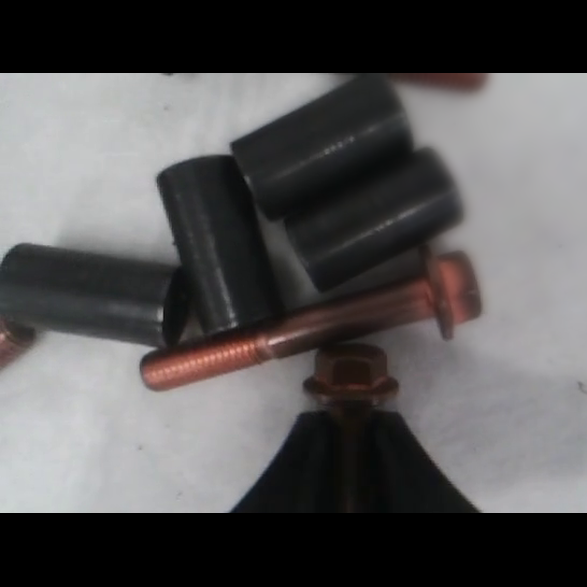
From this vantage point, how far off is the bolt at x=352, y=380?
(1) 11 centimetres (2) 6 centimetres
(1)
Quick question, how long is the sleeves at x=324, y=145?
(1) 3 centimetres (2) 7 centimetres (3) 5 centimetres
(1)
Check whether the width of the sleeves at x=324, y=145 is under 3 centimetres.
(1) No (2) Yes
(2)
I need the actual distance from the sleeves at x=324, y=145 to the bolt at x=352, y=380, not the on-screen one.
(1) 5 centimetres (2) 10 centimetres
(1)
